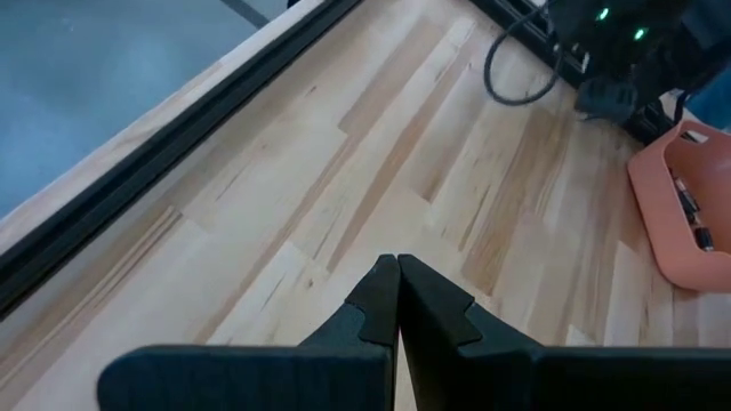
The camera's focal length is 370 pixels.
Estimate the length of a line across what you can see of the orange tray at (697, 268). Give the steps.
Real size ~ 19.7 cm
Edge pixels: (679, 125), (679, 284)
Size in pixels = 284 - 125 = 159 px
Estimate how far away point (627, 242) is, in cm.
44.2
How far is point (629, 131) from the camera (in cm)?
54.2
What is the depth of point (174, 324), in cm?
23.2
